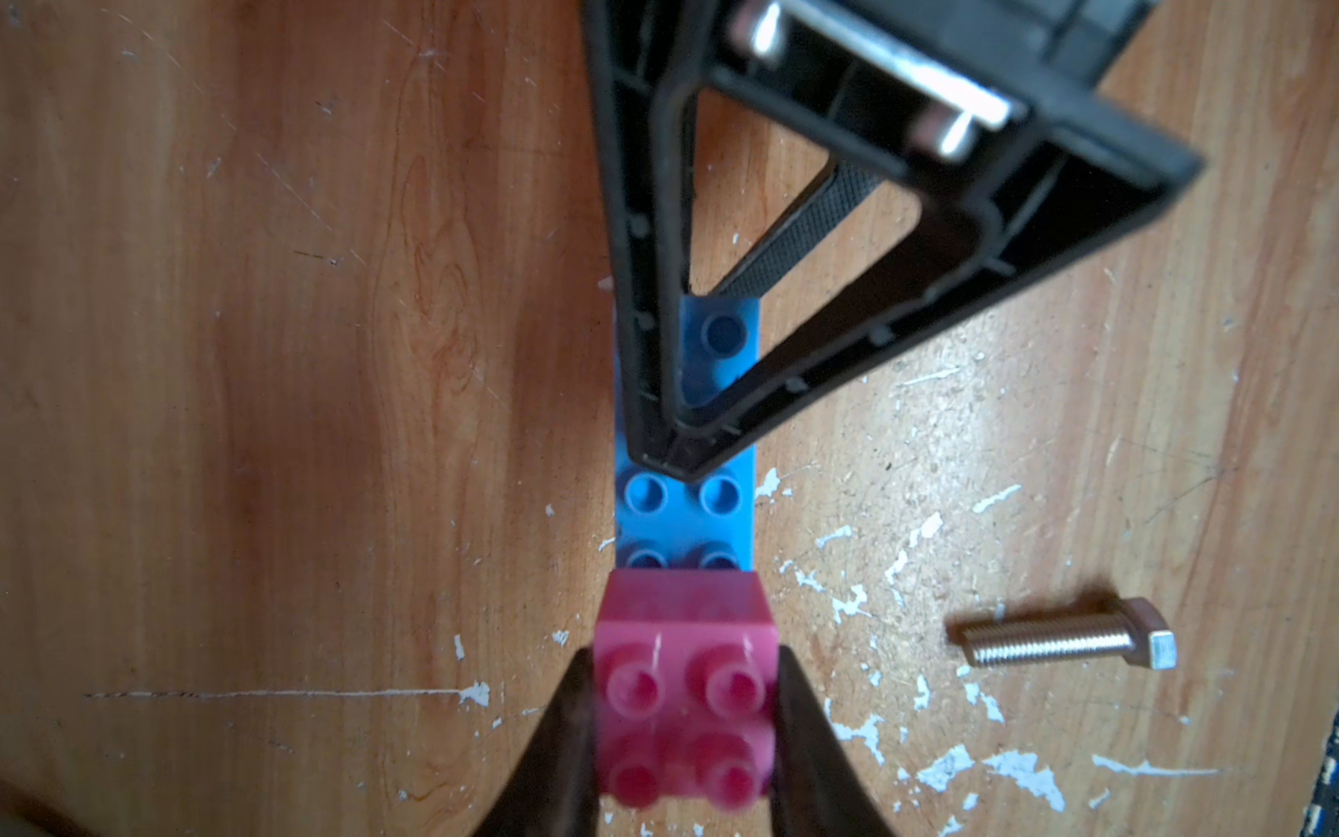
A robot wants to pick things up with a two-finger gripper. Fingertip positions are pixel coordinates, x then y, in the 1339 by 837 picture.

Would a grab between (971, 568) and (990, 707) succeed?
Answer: Yes

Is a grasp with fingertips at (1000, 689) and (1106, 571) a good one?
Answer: No

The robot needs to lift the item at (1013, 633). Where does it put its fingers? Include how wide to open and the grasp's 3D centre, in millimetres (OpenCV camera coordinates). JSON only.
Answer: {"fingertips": [[1038, 585], [1057, 676]], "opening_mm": 36, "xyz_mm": [143, 82, 181]}

